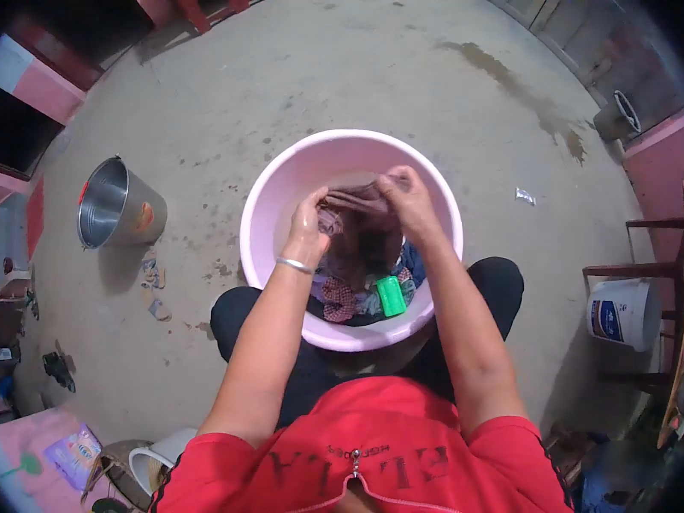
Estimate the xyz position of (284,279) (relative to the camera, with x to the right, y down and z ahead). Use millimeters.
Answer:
(-82, 33, 364)

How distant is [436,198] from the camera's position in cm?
63.1

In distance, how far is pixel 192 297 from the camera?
0.83 metres

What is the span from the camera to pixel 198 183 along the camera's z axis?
0.86 metres

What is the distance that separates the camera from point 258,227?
0.66 meters

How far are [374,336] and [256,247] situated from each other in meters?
0.37

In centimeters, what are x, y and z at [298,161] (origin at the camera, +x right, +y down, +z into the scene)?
(-11.6, -25.3, 66.3)

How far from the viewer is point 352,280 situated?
0.68 metres

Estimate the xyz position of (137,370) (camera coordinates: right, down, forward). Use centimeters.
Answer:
(-71.9, 40.1, 65.2)

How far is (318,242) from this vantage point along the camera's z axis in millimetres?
399

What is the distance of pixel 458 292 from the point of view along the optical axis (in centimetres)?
32.6

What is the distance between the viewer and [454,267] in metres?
0.34

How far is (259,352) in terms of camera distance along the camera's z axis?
31.3 cm

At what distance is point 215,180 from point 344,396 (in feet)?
2.75
